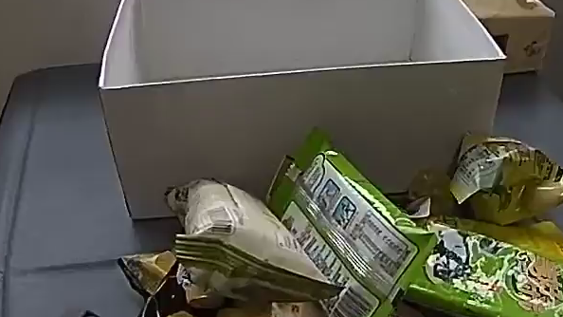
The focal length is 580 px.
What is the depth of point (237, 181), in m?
0.43
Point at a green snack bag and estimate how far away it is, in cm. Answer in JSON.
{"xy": [354, 233], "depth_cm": 31.6}
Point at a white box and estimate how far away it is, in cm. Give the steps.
Location: (227, 92)
Edge pixels: (102, 99), (503, 57)
Size in the image = √((503 − 102)² + (99 − 57)²) = 403 px
True size ≈ 28.2 cm
Distance from the camera = focal length × true size / size in the image = 580 × 28.2 / 403 = 40.6 cm
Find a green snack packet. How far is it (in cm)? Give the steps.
Location: (500, 177)
Edge pixels: (505, 224), (530, 147)
Size in the image = √((530 − 505)² + (224 − 147)²) = 81 px
True size ≈ 5.8 cm
Distance from the camera = focal length × true size / size in the image = 580 × 5.8 / 81 = 41.5 cm
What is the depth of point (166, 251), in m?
0.37
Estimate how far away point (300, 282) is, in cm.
26.6
